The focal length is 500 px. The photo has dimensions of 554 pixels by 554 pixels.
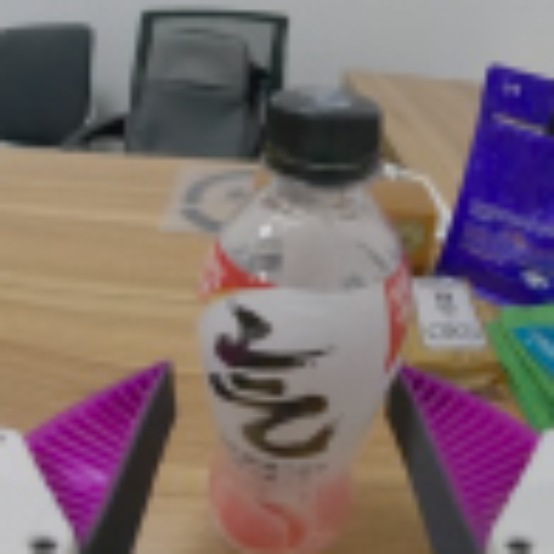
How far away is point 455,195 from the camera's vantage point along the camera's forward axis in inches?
23.70

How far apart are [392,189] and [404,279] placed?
11.55 inches

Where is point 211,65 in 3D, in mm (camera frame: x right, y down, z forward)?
(-160, -506, 1108)

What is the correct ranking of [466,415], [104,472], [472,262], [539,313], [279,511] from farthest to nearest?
[472,262] > [539,313] > [279,511] > [466,415] > [104,472]

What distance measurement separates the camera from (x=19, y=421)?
0.880 ft

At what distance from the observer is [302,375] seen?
13.0 cm

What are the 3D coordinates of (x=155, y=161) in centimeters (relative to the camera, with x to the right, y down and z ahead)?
(-16.3, -15.1, 63.5)

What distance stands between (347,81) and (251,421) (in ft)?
3.94

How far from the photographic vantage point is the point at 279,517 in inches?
7.15

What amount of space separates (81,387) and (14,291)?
0.428 feet

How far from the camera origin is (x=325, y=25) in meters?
1.48

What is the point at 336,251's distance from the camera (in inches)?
4.92

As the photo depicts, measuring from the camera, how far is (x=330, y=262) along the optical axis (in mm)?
124

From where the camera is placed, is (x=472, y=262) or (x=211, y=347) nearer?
(x=211, y=347)

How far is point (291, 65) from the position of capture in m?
1.55

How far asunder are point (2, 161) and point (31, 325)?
0.38 m

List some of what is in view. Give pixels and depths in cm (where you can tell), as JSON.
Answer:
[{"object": "clear plastic bottle", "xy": [291, 319]}, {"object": "wooden table", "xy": [48, 262], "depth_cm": 41.5}, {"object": "small carton", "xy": [443, 308], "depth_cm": 34.8}, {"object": "purple pouch", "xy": [528, 178], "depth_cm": 36.6}]

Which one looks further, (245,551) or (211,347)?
(245,551)
